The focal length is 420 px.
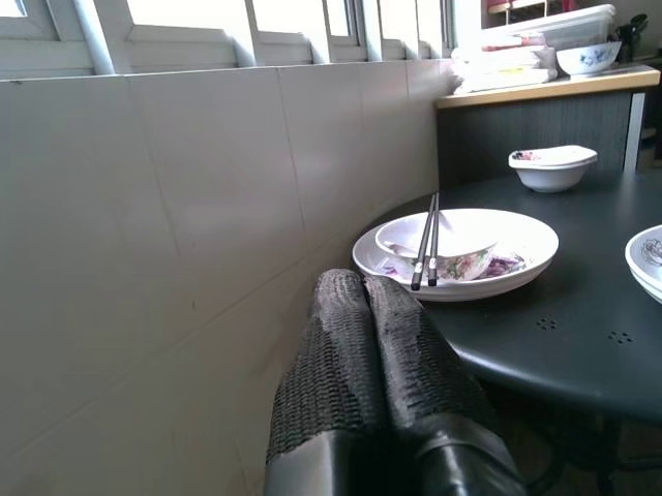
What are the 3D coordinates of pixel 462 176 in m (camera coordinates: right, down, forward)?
(0.288, -0.168, 0.953)

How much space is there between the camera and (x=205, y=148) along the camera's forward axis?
402mm

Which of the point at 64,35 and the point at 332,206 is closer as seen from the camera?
the point at 64,35

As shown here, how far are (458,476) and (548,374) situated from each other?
28.7 cm

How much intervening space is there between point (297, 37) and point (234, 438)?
588 mm

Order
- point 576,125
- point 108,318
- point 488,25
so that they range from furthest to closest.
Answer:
point 488,25 > point 576,125 > point 108,318

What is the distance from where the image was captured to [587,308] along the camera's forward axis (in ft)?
1.211

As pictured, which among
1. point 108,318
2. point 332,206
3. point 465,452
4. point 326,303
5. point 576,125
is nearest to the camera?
point 465,452

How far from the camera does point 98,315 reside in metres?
0.327

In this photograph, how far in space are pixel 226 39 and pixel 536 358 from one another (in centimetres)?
50.2

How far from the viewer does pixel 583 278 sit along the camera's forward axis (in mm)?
415

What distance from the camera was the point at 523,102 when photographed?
855mm

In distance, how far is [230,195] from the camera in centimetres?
43.6

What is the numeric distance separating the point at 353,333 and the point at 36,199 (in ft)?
0.985

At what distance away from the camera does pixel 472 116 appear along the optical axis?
0.906 metres

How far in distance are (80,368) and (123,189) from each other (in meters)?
0.142

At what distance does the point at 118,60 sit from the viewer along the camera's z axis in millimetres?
378

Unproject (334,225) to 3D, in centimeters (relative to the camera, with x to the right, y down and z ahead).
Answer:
(-0.2, -3.6, 61.5)

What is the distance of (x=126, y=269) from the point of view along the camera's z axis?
0.344m

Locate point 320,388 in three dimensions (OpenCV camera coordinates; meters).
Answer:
(-0.002, 0.020, 0.061)

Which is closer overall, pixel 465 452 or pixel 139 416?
pixel 465 452

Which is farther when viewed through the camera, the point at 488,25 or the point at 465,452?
the point at 488,25

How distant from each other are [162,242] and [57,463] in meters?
0.185
